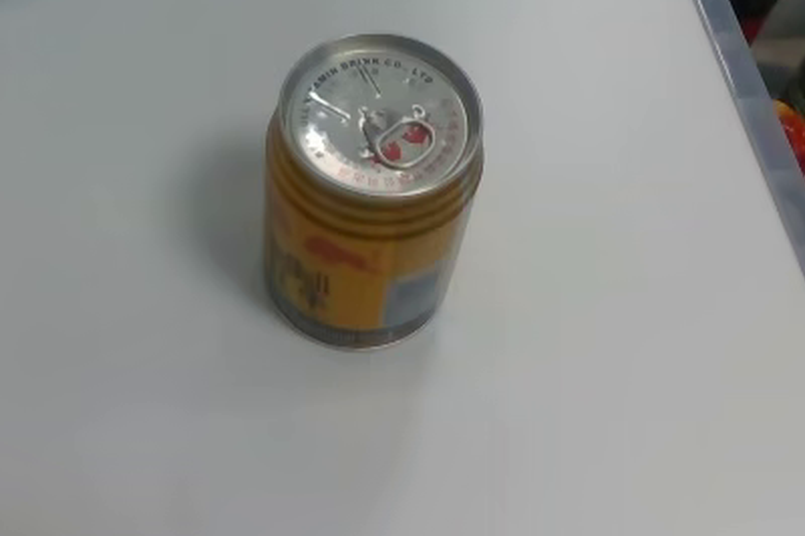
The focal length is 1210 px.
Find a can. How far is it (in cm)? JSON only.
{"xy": [375, 121], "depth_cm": 34.8}
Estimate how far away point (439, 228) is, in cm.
34.4
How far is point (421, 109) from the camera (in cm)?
35.1
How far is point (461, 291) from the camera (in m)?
0.42
